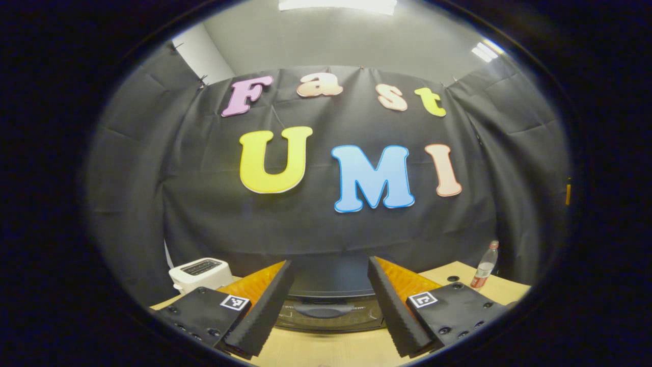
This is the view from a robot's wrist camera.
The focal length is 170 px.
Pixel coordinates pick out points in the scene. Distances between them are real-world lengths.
Going straight from point [452, 126] to point [307, 190] covers 101.4 centimetres.
The distance from the camera to point [307, 190] is 65.7 centimetres.
Point [380, 174] is at a depth of 67.5 centimetres.
Point [370, 97] and point [229, 97] are 84.8 centimetres apart.
By my estimate, point [386, 219] is 63.6 centimetres from the camera.
Along the camera's viewing axis, point [229, 97] is 72.4 centimetres out.
